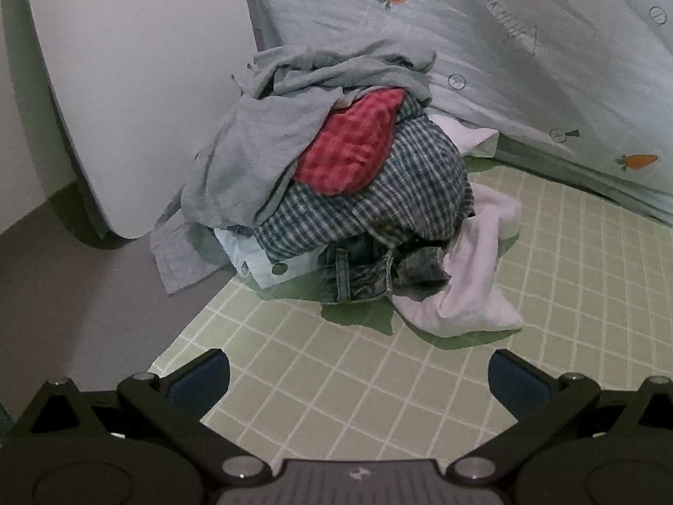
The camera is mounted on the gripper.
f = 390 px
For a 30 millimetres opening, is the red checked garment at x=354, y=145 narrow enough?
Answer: No
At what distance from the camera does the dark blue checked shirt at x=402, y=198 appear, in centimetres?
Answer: It's about 41.5 centimetres away.
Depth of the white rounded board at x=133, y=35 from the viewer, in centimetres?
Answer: It's about 46.4 centimetres away.
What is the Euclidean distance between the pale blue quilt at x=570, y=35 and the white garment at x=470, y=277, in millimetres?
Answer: Looks like 422 millimetres.
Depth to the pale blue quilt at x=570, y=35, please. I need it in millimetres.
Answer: It's roughly 471 millimetres from the lens.
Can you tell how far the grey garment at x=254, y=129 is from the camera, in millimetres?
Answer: The camera is 426 millimetres from the grey garment at x=254, y=129.
